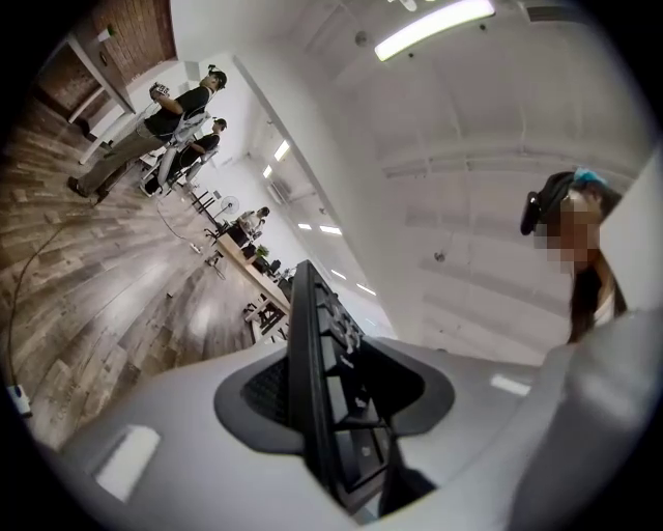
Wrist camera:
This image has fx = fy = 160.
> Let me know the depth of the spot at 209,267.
2.39 meters
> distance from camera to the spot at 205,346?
1.09 meters
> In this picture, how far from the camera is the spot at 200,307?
1.44 meters
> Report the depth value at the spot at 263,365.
0.06 meters
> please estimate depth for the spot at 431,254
3.13 meters
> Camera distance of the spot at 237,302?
2.46 meters
